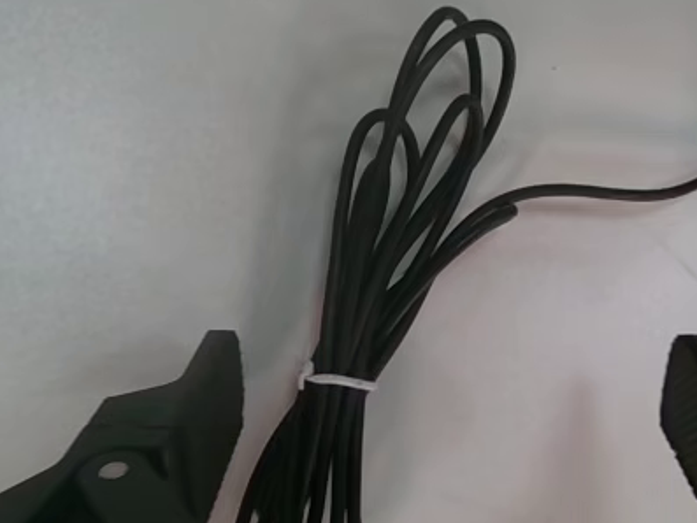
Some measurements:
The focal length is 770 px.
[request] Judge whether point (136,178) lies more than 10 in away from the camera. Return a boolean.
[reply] False
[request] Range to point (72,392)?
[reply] It's roughly 16.2 cm from the lens.
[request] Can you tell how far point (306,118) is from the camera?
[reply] Around 17.4 cm.
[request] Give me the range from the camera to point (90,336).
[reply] Depth: 16.2 cm.
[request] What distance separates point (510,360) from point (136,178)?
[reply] Roughly 9.4 cm in a straight line.
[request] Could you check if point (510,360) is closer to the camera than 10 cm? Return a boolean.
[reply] False
